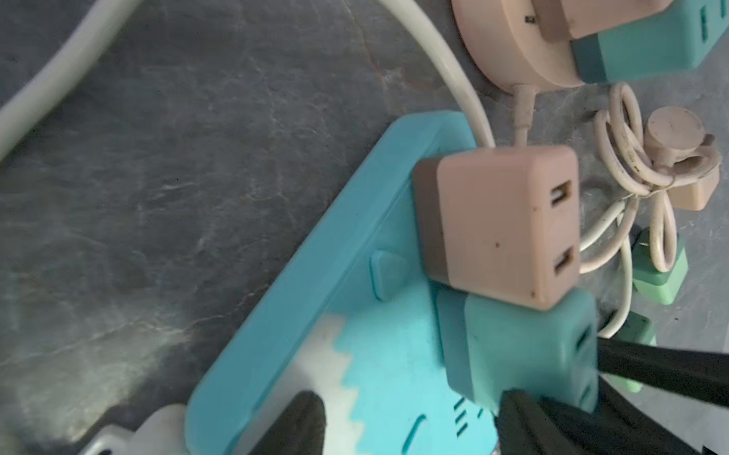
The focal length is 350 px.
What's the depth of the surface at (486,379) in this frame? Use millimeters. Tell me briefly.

Approximately 102 millimetres.

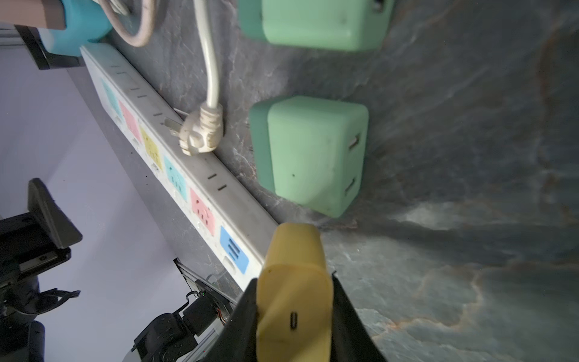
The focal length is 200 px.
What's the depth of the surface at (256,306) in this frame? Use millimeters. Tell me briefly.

Approximately 80 millimetres.

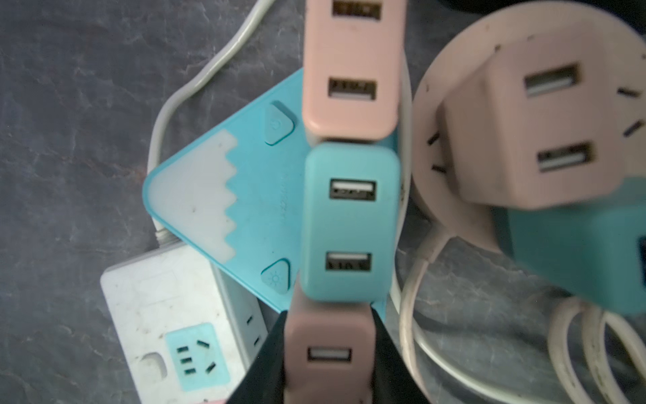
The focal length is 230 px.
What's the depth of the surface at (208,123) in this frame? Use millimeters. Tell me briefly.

Approximately 150 millimetres.

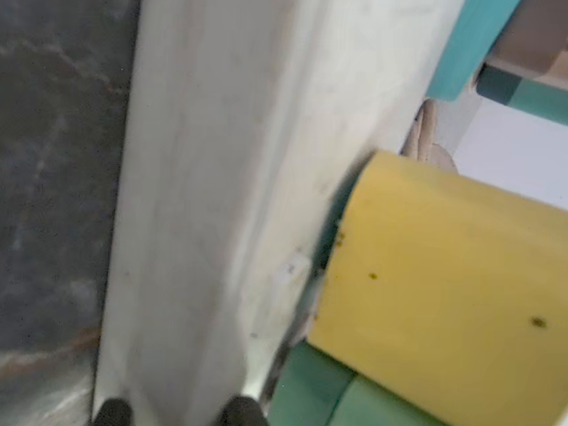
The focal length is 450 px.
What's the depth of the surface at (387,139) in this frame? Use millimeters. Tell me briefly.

Approximately 102 millimetres.

